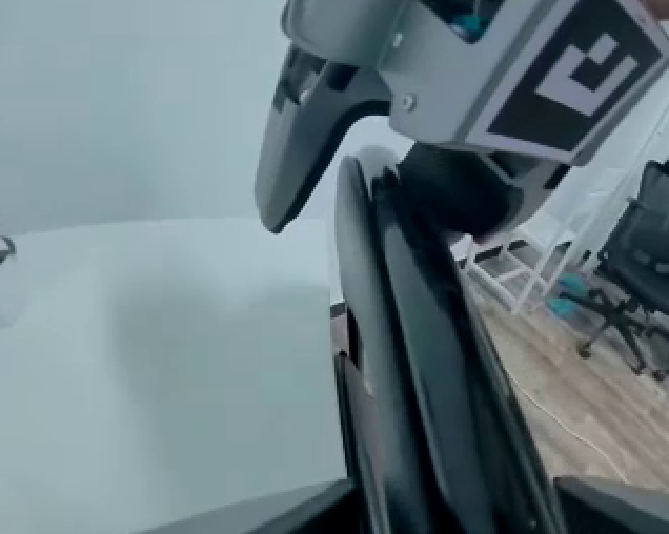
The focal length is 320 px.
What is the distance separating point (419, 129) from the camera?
0.101 meters

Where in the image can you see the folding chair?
[419,406]

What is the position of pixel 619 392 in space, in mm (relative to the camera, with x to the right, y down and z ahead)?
(1341, 577, 1018)

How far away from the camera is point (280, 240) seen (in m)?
0.464

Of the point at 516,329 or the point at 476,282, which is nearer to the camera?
the point at 516,329

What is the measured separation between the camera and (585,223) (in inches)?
49.34

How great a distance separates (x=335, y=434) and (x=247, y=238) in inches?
12.04

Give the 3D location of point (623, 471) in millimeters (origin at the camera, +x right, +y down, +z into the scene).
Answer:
(1089, 802, 714)

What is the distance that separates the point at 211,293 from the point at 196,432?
16.6 centimetres

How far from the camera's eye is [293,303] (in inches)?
14.49

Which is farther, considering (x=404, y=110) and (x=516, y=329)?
(x=516, y=329)

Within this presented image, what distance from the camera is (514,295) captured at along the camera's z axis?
1.530m

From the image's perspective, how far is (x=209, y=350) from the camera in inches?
12.49

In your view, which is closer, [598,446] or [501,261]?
[598,446]

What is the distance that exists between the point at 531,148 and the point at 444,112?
0.037m

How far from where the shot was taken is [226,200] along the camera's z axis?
0.881 m

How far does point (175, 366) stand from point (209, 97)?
24.91 inches

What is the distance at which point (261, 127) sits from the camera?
0.813 metres
